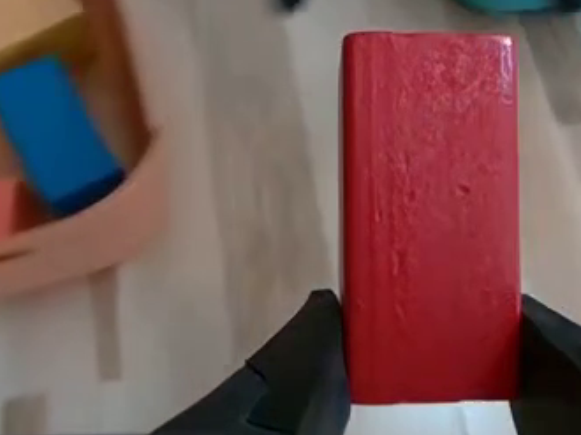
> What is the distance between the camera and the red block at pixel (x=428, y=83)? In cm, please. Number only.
9.0
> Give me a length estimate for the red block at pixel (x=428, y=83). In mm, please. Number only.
58
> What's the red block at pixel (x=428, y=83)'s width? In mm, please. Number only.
28
